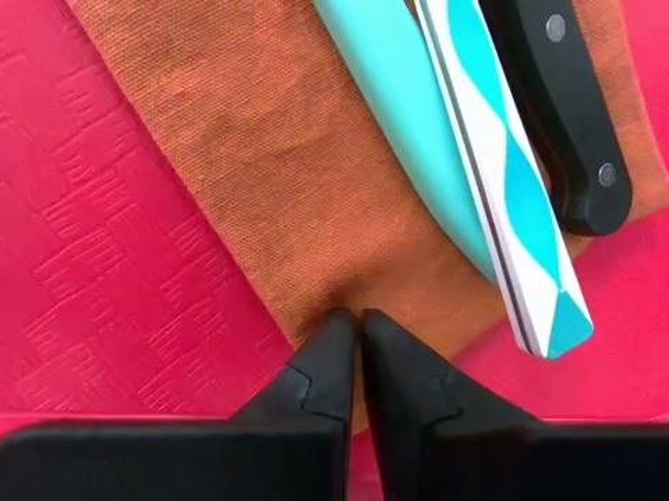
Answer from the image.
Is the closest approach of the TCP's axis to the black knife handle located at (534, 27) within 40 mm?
No.
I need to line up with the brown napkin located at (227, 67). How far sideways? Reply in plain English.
In the left-right direction, the brown napkin located at (227, 67) is displaced from the claw by 0.027 m to the left.
